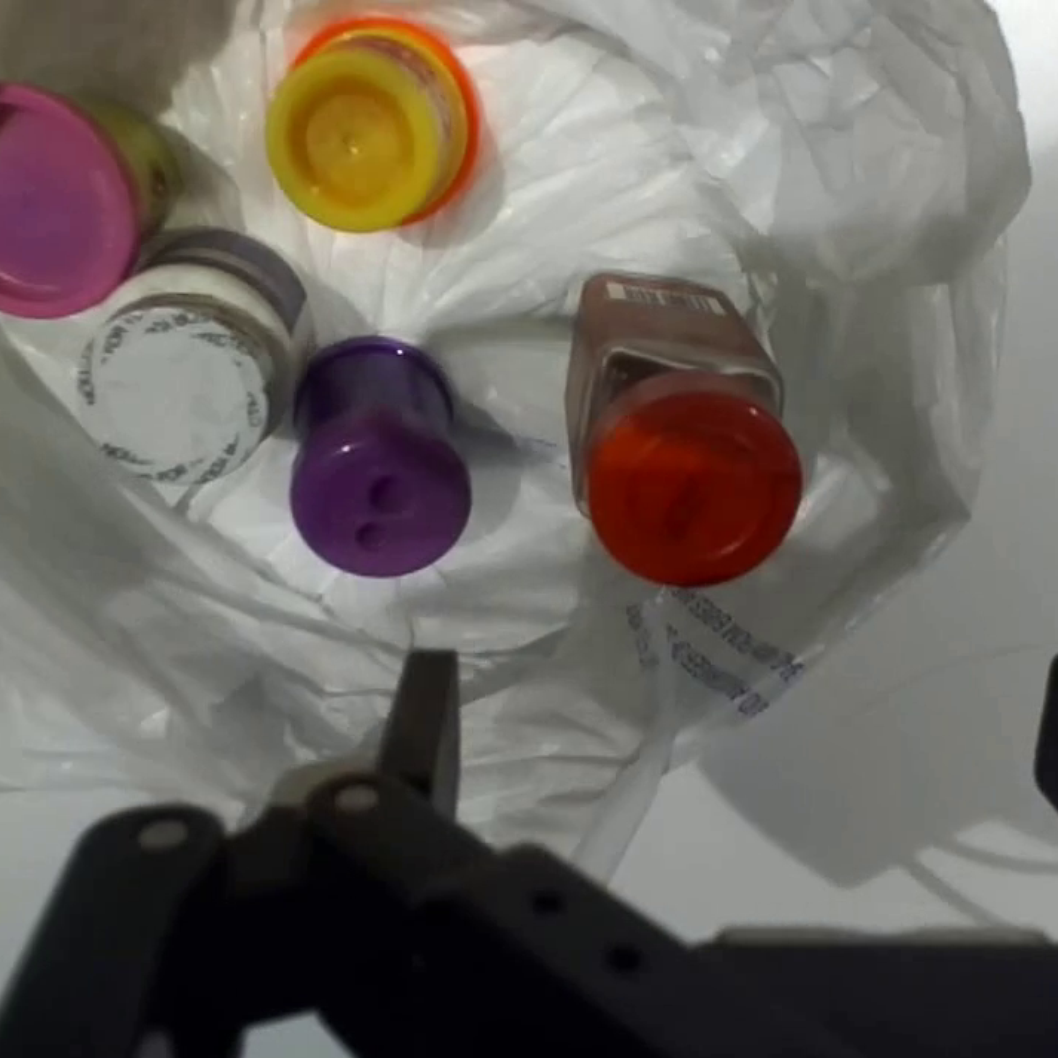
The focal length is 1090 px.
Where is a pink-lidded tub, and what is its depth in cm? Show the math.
Pixel: (21, 199)
Endpoints: (15, 317), (58, 95)
Span in pixels = sqrt((58 - 15)^2 + (317 - 95)^2) = 226 px
Actual span: about 5.1 cm
Distance = focal length * actual span / span in pixels = 1090 * 5.1 / 226 = 24.6 cm
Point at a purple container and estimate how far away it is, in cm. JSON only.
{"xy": [382, 496], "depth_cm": 26.9}
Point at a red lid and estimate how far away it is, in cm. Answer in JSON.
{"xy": [695, 477], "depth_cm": 20.8}
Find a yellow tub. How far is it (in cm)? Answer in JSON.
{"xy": [361, 134], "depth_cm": 23.7}
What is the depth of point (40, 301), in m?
0.252
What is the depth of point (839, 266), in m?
0.272
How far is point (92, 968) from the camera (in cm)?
8.9
